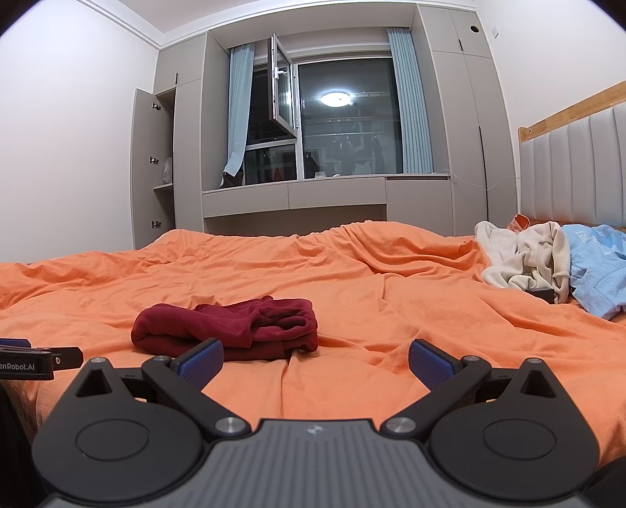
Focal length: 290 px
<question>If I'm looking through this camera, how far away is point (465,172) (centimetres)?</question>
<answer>~176 cm</answer>
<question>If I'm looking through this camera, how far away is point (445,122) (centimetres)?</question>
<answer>~173 cm</answer>
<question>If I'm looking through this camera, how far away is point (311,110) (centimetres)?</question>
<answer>~268 cm</answer>
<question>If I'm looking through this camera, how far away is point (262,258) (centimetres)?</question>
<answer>~113 cm</answer>
